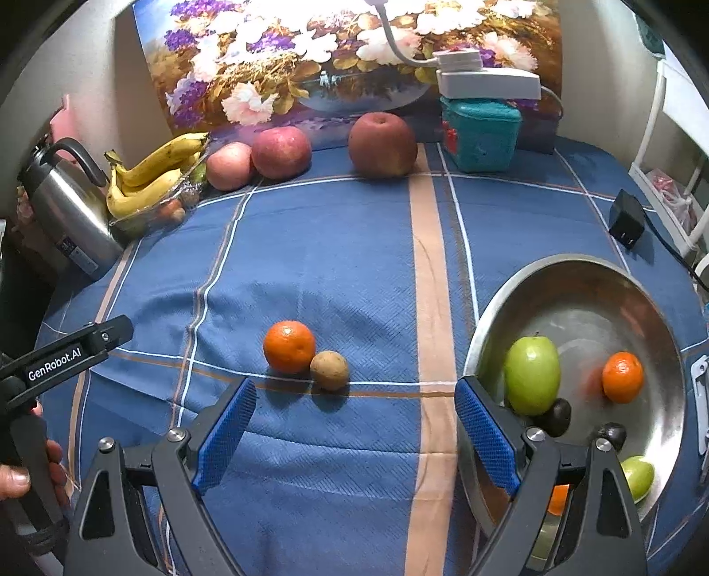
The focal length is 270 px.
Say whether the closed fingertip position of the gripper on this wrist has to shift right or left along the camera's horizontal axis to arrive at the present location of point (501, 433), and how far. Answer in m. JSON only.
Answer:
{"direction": "right", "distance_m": 0.047}

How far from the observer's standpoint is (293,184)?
0.998ft

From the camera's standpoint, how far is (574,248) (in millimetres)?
200

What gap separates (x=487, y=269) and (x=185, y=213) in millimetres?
382

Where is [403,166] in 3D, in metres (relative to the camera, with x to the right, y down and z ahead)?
(0.053, -0.147, 0.260)

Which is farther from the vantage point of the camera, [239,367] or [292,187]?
[292,187]

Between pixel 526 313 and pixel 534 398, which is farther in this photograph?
pixel 526 313

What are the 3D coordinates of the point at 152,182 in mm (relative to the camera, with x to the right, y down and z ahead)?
(-286, -175, 280)

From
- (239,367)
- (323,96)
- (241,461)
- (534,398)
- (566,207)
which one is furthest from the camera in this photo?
(323,96)

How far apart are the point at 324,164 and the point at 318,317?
0.730 feet

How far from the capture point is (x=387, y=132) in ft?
0.769

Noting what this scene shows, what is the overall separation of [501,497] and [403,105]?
16.29 inches

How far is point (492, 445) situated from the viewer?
74 mm

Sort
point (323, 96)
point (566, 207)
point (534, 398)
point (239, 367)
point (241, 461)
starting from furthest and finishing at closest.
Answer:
point (323, 96)
point (566, 207)
point (239, 367)
point (241, 461)
point (534, 398)

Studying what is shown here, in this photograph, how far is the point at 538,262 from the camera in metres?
0.165

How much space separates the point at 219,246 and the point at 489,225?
0.929 ft

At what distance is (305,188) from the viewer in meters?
0.296

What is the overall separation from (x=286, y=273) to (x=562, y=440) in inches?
10.36

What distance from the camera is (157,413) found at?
18.9 cm

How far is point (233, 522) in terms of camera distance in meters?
0.139

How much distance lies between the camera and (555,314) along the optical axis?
175 millimetres

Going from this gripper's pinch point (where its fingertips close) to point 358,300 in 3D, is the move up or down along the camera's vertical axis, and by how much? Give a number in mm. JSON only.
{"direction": "up", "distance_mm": 40}

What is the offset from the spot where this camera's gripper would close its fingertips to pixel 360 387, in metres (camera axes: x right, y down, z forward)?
(0.004, 0.020, 0.051)

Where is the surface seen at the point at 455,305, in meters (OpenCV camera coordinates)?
(0.077, 0.001, 0.193)

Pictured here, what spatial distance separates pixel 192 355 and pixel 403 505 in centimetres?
21.1

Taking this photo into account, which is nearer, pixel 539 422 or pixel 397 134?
pixel 539 422

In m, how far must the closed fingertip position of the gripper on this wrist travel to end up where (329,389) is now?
0.054
